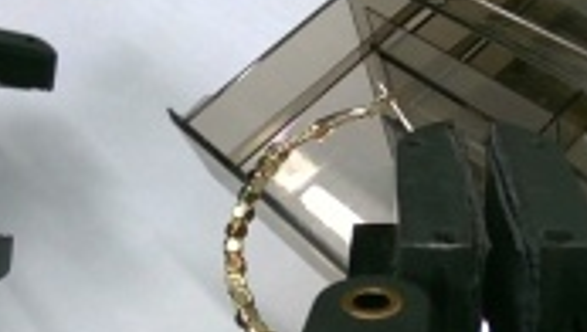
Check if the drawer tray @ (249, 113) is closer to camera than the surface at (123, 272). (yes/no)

yes

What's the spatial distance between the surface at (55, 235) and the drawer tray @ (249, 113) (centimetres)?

14.6 cm

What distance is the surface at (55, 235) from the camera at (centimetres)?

32.5 cm

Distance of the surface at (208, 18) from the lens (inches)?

15.3 in

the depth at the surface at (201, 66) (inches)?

14.4 in

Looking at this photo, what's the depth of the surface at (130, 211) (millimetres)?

322 mm

